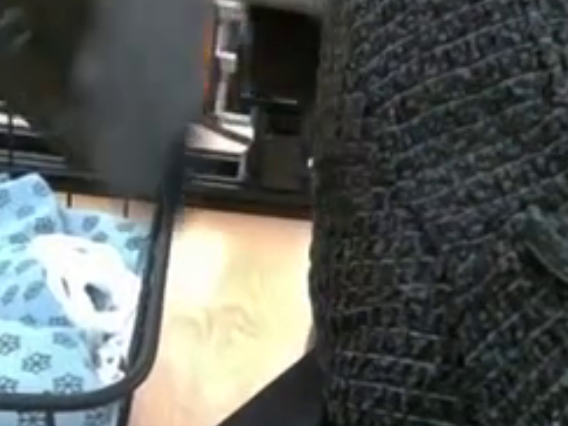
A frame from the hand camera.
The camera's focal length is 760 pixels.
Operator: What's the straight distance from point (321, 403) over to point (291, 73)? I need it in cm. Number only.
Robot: 9.4
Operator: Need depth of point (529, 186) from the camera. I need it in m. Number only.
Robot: 0.071
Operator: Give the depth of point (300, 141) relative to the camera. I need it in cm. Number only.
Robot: 57.3
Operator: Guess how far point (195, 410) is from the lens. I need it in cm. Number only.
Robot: 38.8
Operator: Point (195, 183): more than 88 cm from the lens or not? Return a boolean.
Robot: false
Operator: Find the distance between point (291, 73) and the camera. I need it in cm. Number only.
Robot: 16.3
